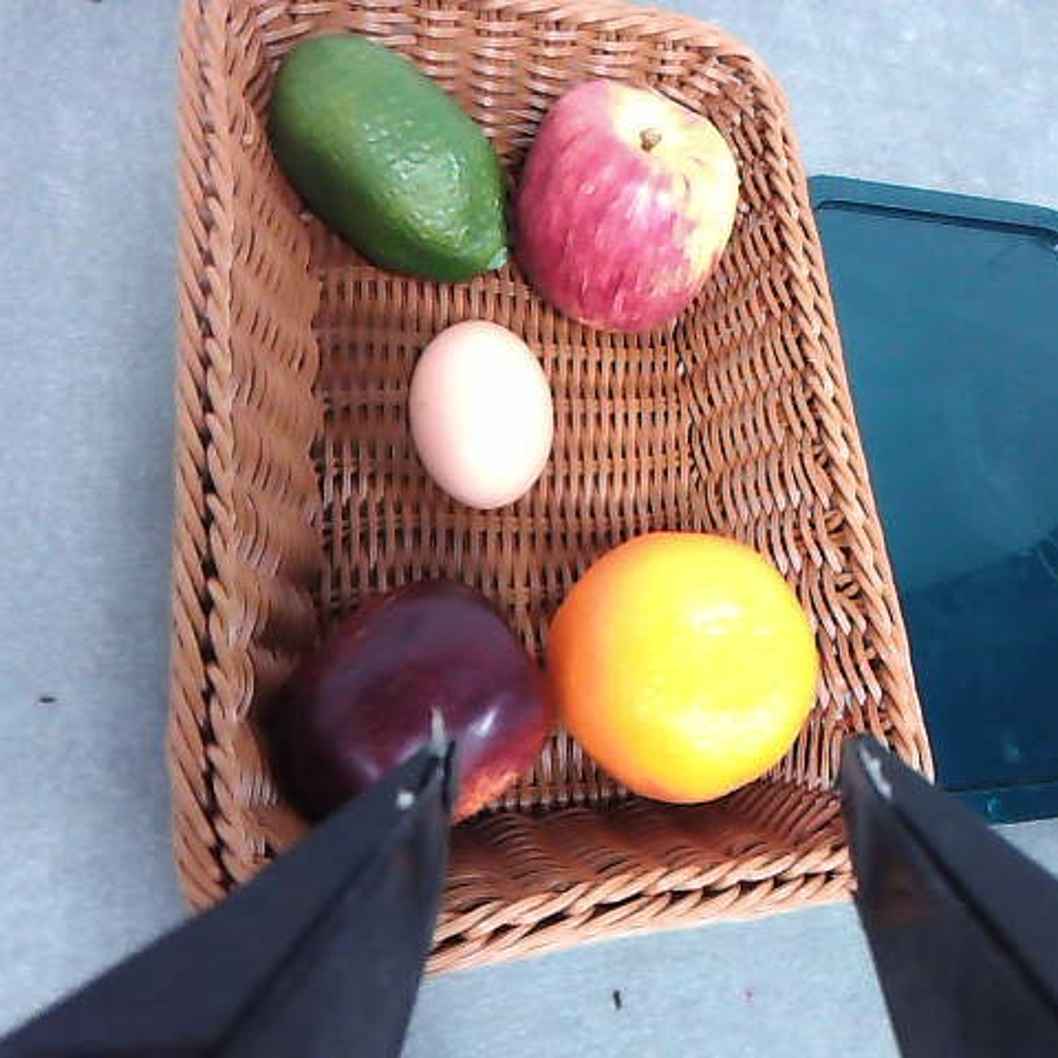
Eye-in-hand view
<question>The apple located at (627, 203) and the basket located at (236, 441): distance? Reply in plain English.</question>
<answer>Just about 13.3 cm.</answer>
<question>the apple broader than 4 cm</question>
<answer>Yes</answer>
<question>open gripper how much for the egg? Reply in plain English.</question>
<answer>Something like 4.3 cm.</answer>
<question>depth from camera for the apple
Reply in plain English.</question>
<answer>Approximately 30.3 cm.</answer>
